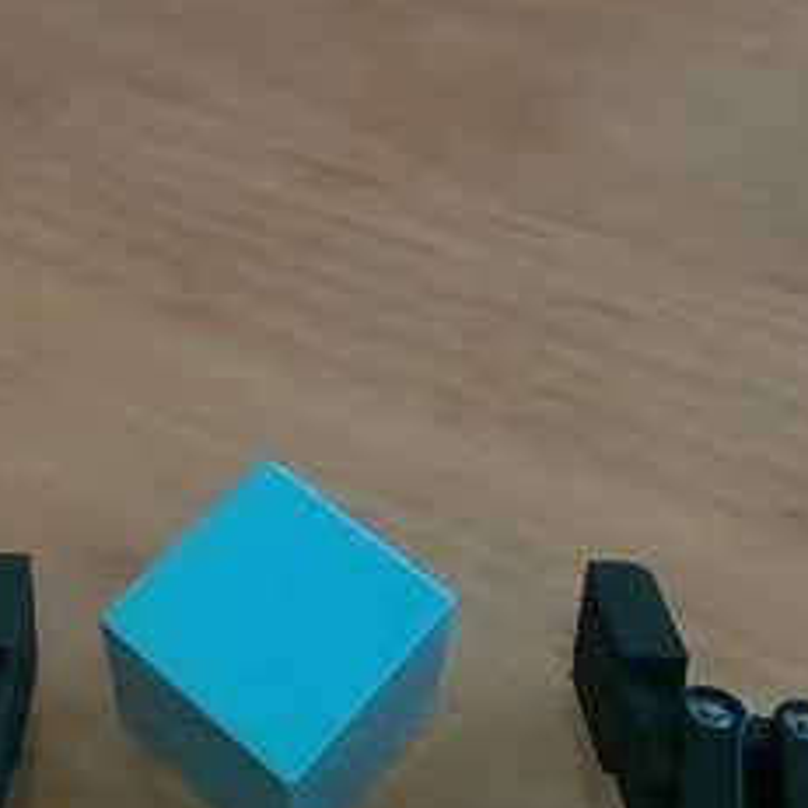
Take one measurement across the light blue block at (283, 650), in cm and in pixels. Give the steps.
Real size ≈ 4.0 cm
Opposite edges: (171, 770), (385, 544)
Size in pixels = √((385 - 171)² + (770 - 544)²) = 311 px
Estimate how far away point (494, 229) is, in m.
0.24
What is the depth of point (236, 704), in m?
0.15
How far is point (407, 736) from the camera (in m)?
0.18
